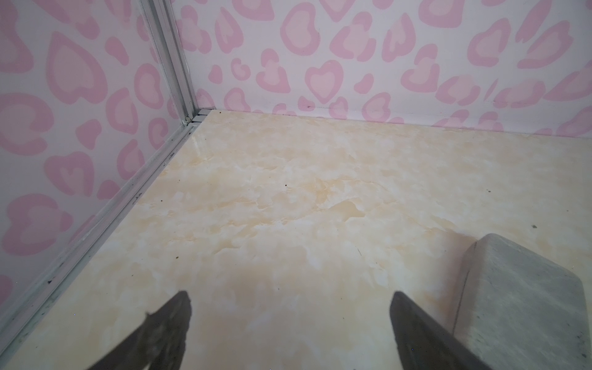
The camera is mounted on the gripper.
Relative to the hand, does the big grey speckled block @ (519, 301) fall on the left or right? -> right
Tell me the along-axis distance from the gripper's tips to the big grey speckled block @ (519, 301). -> approximately 3.9 centimeters
